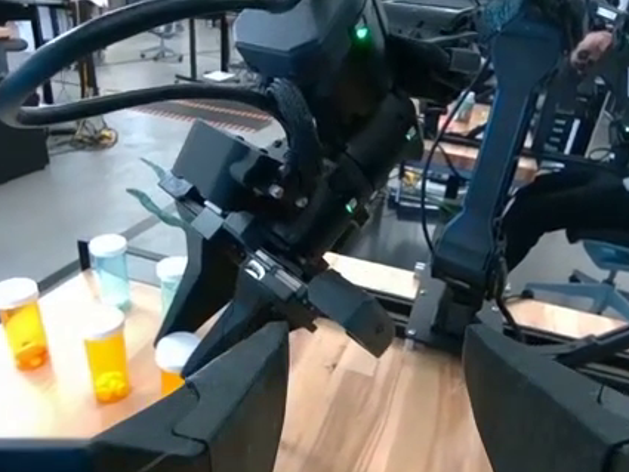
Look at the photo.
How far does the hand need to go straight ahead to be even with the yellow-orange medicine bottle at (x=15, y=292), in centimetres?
19.2 centimetres

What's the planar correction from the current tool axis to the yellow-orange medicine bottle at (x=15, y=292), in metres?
0.227 metres to the left and 0.069 metres down

